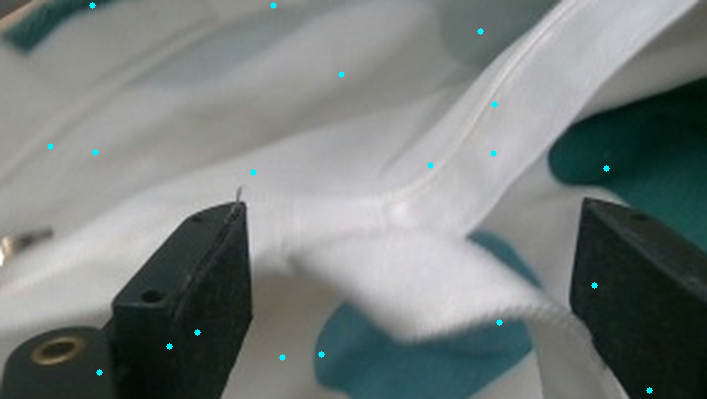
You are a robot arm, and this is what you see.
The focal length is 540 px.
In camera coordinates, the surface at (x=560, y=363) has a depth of 4 inches.
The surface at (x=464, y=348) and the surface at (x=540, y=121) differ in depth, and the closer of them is the surface at (x=540, y=121).
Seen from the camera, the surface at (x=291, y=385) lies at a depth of 7 inches.
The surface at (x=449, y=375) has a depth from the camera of 7 inches.
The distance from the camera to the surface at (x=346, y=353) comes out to 7 inches.
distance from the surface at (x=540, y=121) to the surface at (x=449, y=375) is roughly 4 inches
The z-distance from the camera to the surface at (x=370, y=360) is 7 inches.
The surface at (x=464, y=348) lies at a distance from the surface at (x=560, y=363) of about 3 inches.
